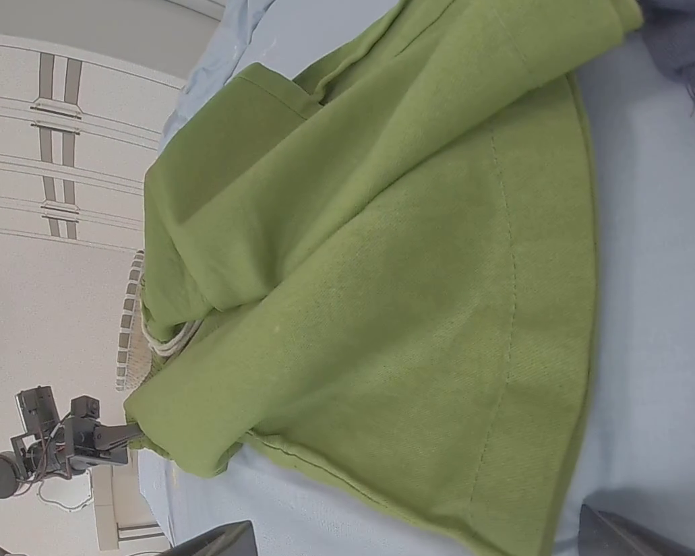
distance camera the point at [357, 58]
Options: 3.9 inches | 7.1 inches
7.1 inches
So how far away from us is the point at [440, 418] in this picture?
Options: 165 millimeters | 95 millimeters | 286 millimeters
95 millimeters
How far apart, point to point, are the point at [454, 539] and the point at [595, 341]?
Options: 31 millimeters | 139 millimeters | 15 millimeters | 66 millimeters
66 millimeters
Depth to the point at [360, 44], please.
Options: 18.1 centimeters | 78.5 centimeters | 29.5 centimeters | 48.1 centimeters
18.1 centimeters
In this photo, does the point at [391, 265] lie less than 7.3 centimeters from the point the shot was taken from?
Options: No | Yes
No
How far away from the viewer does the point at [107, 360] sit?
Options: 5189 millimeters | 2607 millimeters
2607 millimeters
